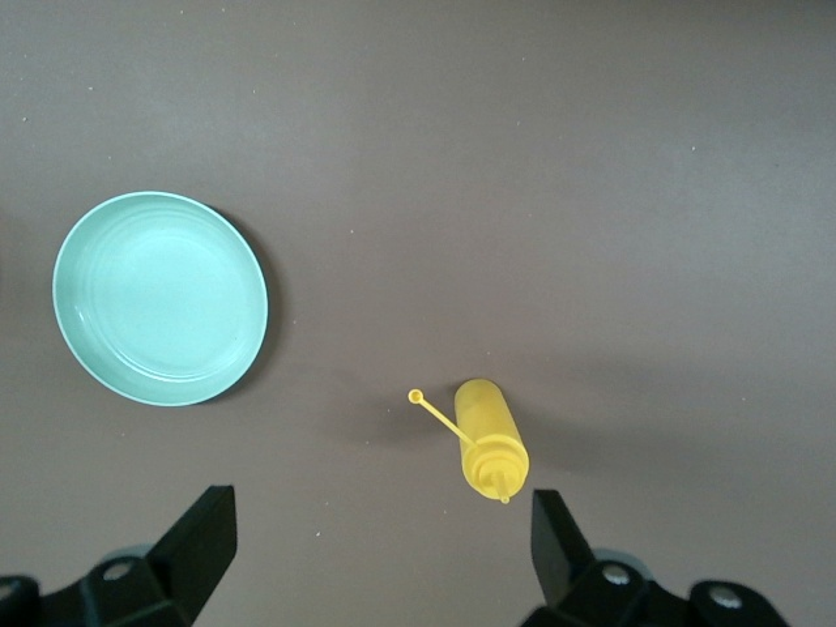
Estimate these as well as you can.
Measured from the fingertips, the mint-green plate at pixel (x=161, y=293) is forty centimetres away.
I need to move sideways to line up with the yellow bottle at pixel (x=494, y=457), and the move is six centimetres right.
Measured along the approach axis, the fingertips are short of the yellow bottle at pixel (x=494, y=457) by seventeen centimetres.
